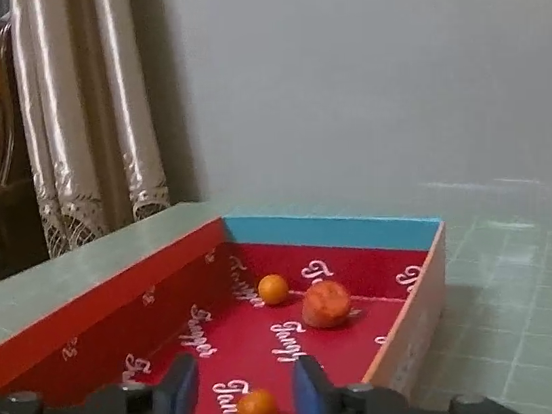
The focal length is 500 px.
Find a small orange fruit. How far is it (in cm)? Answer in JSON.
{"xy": [256, 408], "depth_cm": 22.3}
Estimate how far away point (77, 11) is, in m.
0.665
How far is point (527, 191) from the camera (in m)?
0.463
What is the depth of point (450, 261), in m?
0.370
